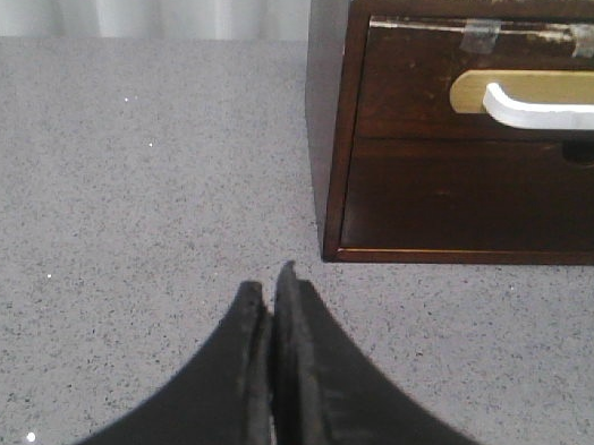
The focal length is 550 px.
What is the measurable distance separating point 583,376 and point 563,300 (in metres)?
0.065

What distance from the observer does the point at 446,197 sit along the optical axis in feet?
1.313

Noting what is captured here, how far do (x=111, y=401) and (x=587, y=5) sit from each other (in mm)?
361

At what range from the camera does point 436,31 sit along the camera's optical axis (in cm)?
31.9

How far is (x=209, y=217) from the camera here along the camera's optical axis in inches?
18.73

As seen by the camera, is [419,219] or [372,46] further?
[419,219]

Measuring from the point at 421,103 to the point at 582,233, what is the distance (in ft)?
0.578

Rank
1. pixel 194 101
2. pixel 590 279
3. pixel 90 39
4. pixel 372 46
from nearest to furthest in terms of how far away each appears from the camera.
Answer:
pixel 372 46 < pixel 590 279 < pixel 194 101 < pixel 90 39

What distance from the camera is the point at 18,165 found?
523 millimetres

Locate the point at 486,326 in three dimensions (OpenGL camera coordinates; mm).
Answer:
(133, -73, -400)

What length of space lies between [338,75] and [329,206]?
0.100 m

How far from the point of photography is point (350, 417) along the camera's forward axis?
6.5 centimetres

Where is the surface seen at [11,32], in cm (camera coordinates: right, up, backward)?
(-39.3, 26.2, -74.8)

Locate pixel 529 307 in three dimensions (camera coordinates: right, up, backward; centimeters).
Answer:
(16.8, -6.1, -41.5)

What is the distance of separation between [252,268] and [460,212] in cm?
16.1

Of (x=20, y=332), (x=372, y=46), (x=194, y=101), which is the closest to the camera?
(x=372, y=46)

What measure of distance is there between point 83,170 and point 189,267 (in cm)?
17.2

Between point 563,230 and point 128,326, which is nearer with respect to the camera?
point 128,326

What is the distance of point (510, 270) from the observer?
0.443 meters

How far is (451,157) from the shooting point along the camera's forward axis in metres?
0.377

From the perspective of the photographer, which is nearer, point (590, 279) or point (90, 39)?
point (590, 279)

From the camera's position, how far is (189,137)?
1.876 ft

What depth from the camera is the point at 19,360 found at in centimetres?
36.3
